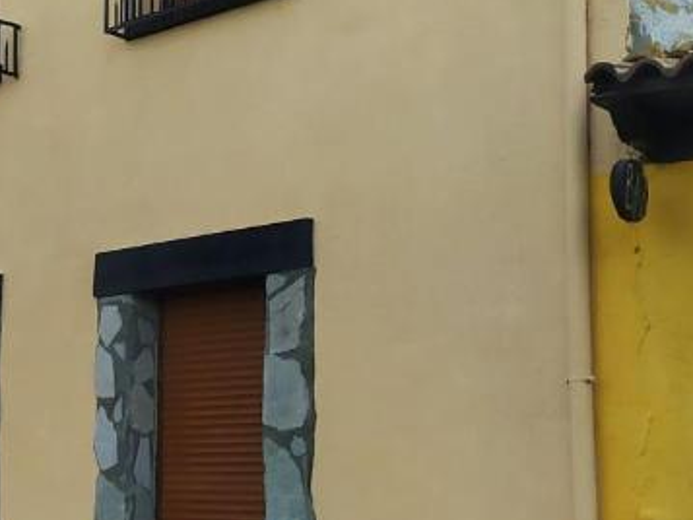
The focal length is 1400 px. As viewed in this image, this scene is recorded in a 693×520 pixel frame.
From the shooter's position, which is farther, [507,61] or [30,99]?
[30,99]

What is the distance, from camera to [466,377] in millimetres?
5506

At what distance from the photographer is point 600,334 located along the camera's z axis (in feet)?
17.0

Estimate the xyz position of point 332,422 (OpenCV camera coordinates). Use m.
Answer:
(-0.06, 0.68, 5.89)

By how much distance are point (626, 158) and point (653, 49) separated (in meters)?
0.56

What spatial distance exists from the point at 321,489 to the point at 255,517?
532 millimetres

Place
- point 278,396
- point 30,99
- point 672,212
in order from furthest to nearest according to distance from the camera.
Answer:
1. point 30,99
2. point 278,396
3. point 672,212

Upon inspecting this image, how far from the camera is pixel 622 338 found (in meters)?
5.14

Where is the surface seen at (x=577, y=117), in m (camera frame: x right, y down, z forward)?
(0.84, -0.52, 5.28)

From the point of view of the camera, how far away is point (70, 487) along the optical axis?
22.5 feet

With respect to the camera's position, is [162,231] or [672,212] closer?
[672,212]

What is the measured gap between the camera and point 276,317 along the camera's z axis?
611 cm

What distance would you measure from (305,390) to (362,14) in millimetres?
1636

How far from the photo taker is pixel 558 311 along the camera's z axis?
5256 millimetres

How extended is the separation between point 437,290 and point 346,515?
3.31ft

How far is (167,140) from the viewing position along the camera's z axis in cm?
670

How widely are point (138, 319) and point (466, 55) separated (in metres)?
2.11

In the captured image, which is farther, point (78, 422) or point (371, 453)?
point (78, 422)

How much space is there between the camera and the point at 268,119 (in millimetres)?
6323

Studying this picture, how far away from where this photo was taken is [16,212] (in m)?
7.38

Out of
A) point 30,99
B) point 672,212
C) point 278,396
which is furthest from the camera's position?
point 30,99

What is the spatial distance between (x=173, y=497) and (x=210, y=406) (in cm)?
50

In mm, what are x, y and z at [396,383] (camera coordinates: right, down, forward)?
(197, 498, 5713)
